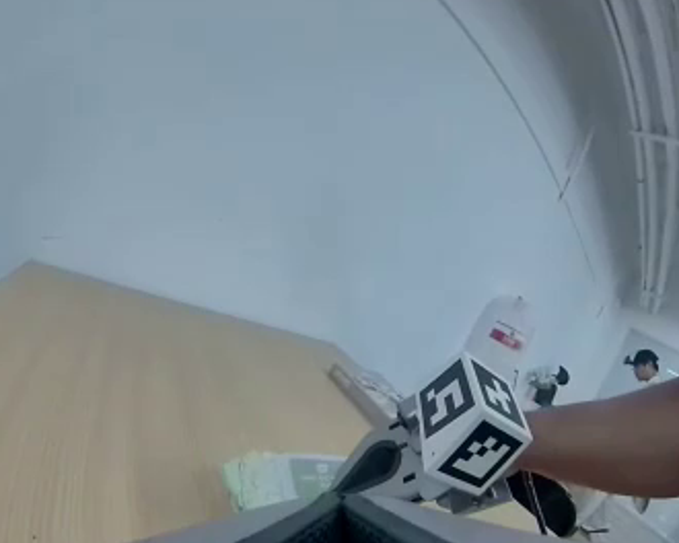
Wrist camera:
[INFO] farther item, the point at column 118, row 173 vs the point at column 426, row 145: the point at column 426, row 145
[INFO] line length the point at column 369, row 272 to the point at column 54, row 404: 1.04 meters
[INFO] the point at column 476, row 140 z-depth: 1.32 meters
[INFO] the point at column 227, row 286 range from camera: 0.92 meters
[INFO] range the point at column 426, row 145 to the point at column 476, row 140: 0.31 meters
